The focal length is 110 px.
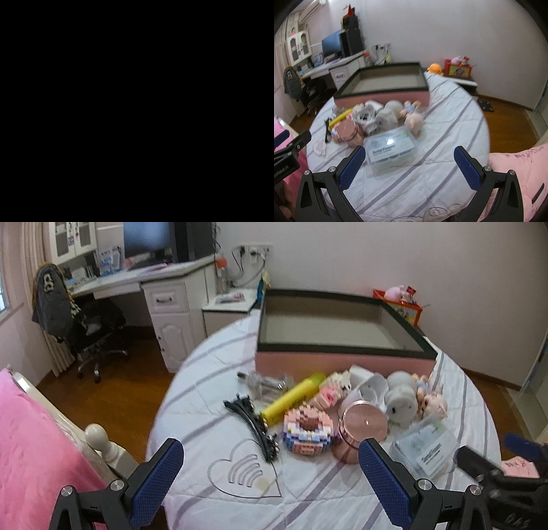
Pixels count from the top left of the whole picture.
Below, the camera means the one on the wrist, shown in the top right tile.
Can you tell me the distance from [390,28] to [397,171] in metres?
1.529

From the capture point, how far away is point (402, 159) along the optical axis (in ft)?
0.597

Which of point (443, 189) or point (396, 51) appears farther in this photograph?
point (396, 51)

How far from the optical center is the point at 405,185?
146mm

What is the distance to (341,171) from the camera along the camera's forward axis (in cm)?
6.1

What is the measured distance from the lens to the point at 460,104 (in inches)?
11.25

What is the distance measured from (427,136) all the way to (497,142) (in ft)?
4.096

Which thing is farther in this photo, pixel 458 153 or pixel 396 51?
pixel 396 51

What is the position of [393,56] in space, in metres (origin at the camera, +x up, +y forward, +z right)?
(0.851, 1.303, -0.225)

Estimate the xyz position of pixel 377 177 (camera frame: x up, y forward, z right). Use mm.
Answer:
(-105, 156, -54)

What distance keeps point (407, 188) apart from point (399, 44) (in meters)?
1.501

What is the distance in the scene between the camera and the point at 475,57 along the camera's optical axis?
1089mm

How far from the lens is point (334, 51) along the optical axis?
108.8 cm

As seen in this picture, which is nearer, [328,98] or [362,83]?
[362,83]

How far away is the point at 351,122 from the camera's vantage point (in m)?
0.185

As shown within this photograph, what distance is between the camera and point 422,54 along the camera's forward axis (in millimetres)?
1233

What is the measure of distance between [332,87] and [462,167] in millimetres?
2568
